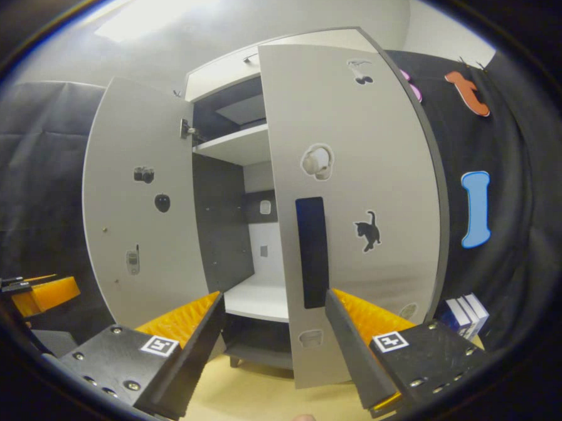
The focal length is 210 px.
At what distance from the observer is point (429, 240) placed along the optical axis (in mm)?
240

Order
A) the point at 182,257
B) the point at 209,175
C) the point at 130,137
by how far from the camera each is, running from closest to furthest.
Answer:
the point at 130,137 → the point at 182,257 → the point at 209,175

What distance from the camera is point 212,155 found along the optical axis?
0.528 m

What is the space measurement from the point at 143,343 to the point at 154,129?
444 millimetres

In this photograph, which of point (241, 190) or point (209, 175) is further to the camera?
point (241, 190)

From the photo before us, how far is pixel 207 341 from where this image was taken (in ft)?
0.302

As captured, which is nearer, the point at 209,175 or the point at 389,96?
the point at 389,96

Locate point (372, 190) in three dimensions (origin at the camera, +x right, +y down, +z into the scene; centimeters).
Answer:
(12.3, -3.0, 24.9)

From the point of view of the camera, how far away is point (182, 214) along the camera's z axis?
0.420 metres

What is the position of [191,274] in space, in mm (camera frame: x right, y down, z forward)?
(-208, 170, 420)

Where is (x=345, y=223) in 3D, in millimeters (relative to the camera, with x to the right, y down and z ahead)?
(84, 19, 254)

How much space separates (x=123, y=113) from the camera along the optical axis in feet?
0.861

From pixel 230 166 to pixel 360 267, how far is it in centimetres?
52.5

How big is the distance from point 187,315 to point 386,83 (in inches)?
16.80

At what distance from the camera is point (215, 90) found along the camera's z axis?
1.353 ft

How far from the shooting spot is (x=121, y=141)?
10.68 inches

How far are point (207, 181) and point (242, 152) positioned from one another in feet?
0.444

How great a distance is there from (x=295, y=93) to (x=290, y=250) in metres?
0.260

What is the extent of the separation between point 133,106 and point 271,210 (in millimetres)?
541

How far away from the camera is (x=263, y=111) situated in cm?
58.7

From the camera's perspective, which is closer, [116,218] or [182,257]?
[116,218]

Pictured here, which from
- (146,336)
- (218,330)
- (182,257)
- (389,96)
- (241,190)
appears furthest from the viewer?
(241,190)

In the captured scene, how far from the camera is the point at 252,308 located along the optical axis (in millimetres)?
430
